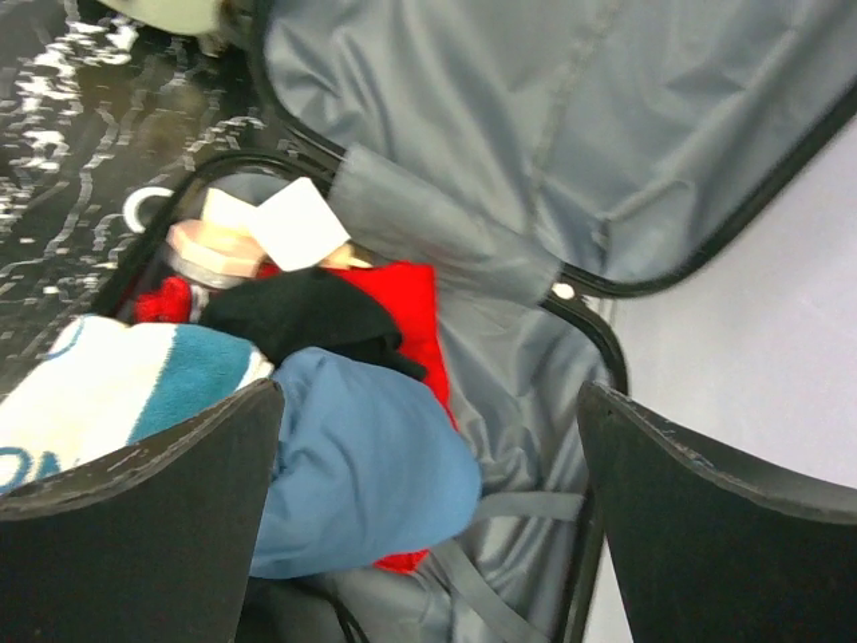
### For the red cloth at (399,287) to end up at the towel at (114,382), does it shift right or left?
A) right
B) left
B) left

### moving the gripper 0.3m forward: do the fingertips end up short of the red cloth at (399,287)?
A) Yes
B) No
B) No

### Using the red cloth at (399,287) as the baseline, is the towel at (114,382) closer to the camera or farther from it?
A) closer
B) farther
A) closer

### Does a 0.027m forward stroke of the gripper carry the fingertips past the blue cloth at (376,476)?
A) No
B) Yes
A) No

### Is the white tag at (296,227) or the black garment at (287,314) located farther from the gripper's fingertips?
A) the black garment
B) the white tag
B) the white tag

